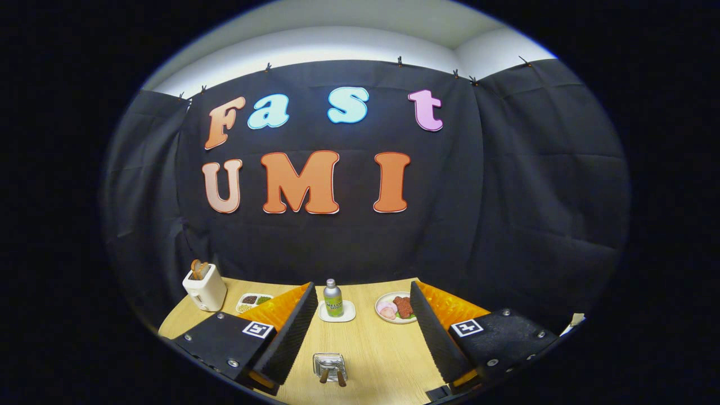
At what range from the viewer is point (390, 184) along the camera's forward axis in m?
0.814

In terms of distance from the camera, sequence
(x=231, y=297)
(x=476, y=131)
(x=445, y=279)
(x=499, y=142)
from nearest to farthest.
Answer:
(x=231, y=297), (x=499, y=142), (x=476, y=131), (x=445, y=279)

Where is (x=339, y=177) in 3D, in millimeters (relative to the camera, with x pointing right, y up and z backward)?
(-110, 162, -786)

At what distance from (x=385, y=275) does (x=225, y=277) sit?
3.342 ft

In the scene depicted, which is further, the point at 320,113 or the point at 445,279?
the point at 445,279

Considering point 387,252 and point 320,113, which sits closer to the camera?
point 320,113

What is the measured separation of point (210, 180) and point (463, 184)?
1320 mm

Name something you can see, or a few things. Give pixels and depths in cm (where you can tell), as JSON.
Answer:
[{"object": "bottle", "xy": [333, 298], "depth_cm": 52.6}, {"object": "wooden table", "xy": [382, 354]}, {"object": "wire cutlery holder", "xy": [330, 367]}]

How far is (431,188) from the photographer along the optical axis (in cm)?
83.2

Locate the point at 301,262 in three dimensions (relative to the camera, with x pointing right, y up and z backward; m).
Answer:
(-0.317, -0.301, -0.850)

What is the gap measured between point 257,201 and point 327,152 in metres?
0.420

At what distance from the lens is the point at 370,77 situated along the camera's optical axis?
0.697 meters

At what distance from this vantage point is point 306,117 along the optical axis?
71.1cm

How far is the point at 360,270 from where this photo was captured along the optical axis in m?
0.885

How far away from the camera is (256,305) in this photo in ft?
1.799

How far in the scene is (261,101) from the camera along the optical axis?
661mm

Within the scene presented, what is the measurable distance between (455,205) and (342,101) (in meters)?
0.797

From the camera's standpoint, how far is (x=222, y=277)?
2.324 ft
